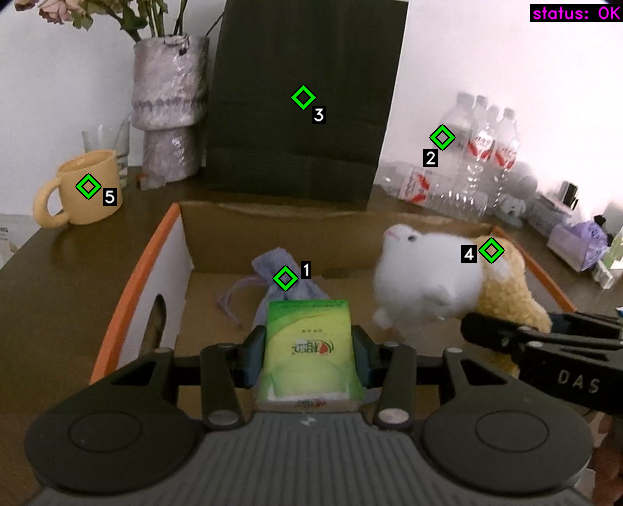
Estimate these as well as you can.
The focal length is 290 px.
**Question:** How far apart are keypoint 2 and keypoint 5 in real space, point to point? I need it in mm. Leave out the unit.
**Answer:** 595

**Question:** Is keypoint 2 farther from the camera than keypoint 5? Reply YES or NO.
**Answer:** YES

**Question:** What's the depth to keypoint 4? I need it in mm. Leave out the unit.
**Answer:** 165

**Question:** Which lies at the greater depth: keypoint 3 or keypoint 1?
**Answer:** keypoint 3

